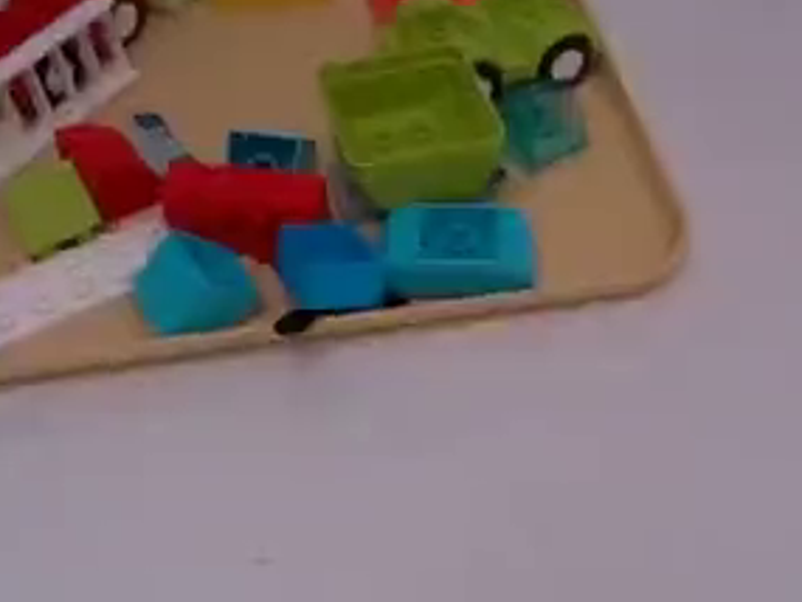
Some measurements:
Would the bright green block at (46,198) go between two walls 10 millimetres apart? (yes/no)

No

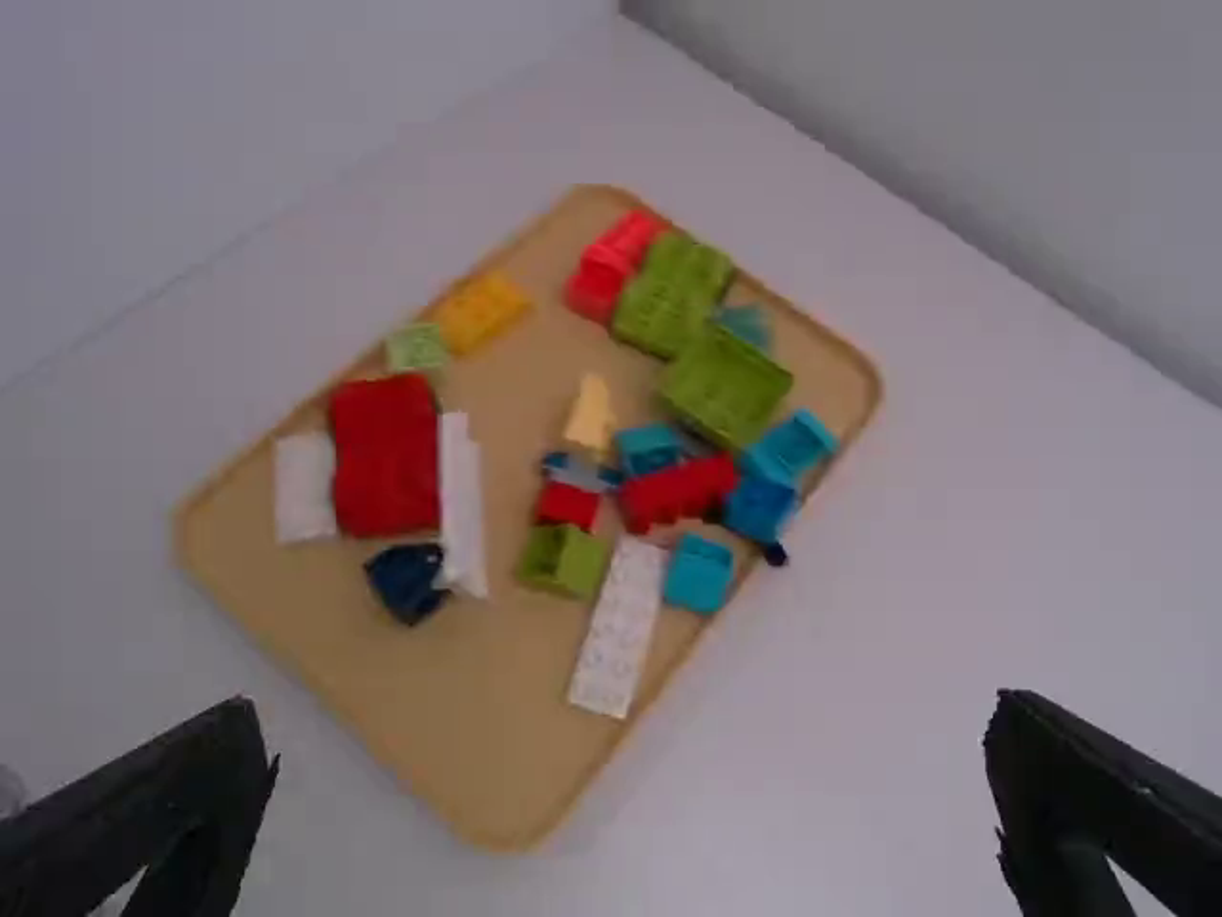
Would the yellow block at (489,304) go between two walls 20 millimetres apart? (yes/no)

No

